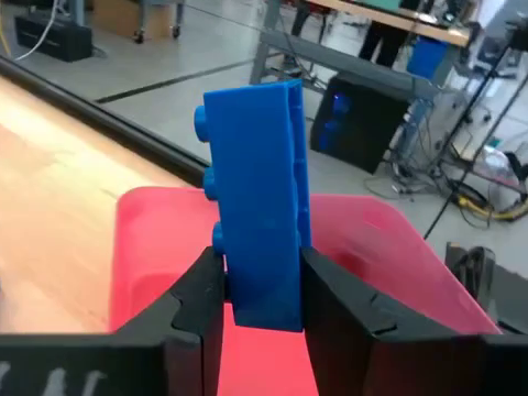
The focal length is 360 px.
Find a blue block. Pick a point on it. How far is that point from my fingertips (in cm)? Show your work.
Where the fingertips would meet: pixel (257, 259), depth ≈ 10.9 cm
Blue block: pixel (250, 119), depth ≈ 8.0 cm
Forward = object depth - fingertip depth = 8.0 - 10.9 = -2.9 cm
Right of the fingertips ≈ -0.4 cm
Down from the fingertips ≈ -3.7 cm
Distance = √(forward² + right² + down²) = √((-2.9)² + (-0.4)² + (-3.7)²) = 4.7 cm
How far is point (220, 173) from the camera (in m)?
0.086
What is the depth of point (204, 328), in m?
0.061
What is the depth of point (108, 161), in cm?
33.4
